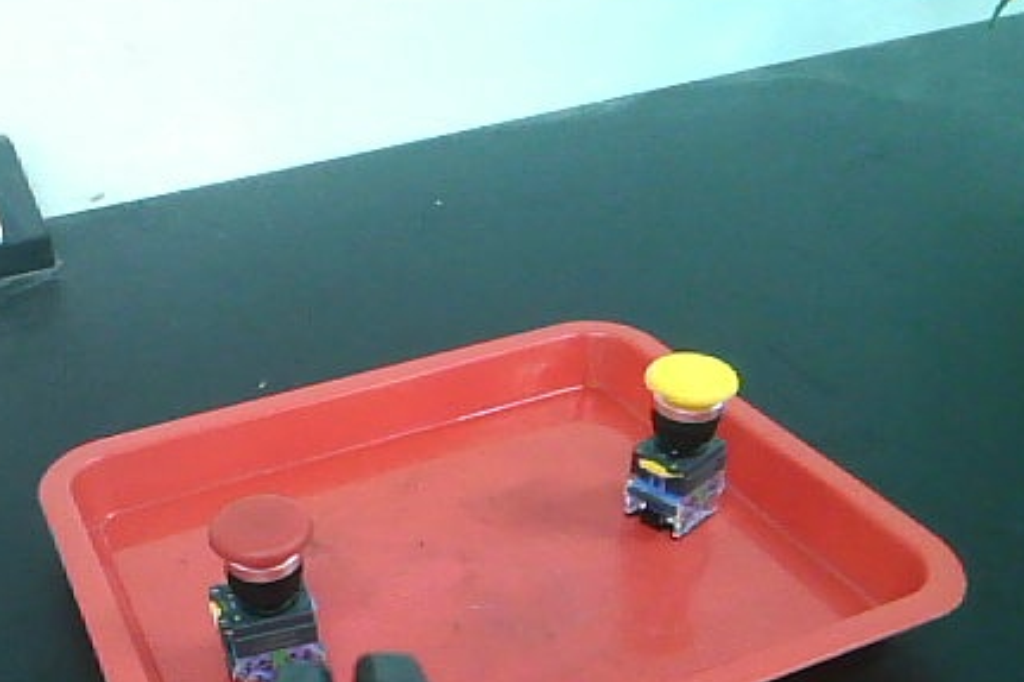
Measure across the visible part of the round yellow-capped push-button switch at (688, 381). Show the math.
True span: about 3.9 cm
Endpoints: (645, 381), (737, 381)
Span in the image = 737 - 645 = 92 px
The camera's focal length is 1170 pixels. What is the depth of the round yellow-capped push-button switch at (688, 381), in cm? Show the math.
Distance = focal length * true span / span in the image = 1170 * 3.9 / 92 = 49.6 cm
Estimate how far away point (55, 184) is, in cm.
87.9
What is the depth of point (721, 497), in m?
0.56
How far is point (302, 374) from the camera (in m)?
0.68
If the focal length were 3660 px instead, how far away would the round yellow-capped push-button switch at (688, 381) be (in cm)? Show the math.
Distance = focal length * true span / span in the image = 3660 * 3.9 / 92 = 155.2 cm
